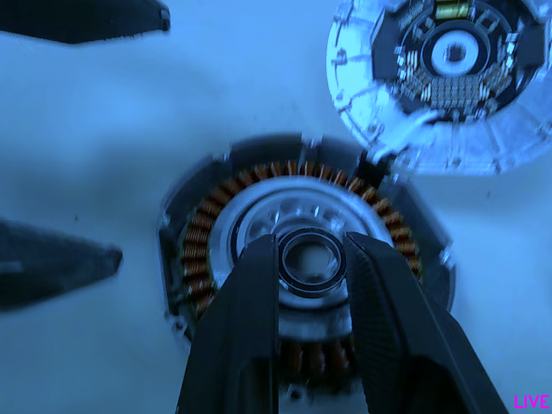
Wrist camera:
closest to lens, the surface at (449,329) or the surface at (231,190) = surface at (449,329)
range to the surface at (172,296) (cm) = 10.6
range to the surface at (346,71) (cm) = 13.7
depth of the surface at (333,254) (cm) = 11.8
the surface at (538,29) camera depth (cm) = 12.3
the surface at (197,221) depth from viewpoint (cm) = 12.1
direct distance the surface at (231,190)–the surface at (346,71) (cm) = 6.2
